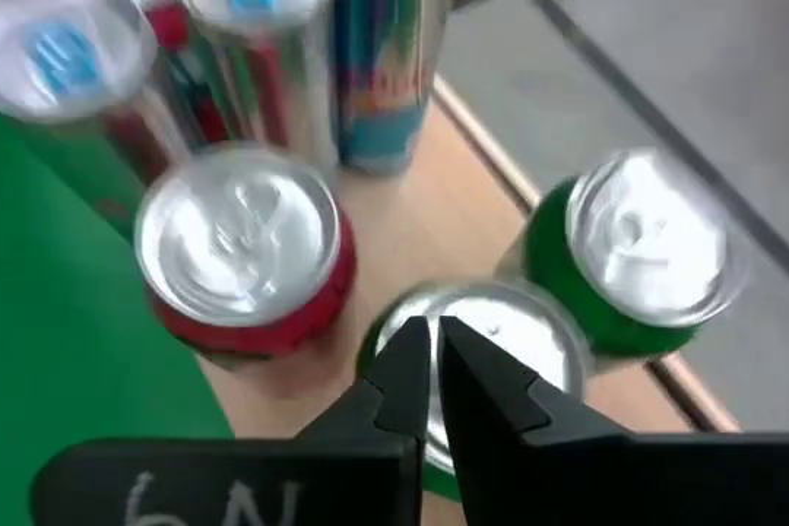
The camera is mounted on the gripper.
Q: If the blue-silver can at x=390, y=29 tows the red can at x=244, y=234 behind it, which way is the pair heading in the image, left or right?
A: right
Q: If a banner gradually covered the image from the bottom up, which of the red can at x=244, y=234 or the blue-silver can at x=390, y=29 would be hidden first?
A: the red can
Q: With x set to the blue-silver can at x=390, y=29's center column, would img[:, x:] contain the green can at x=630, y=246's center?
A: yes
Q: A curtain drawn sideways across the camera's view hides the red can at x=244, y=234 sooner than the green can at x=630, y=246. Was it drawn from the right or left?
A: left
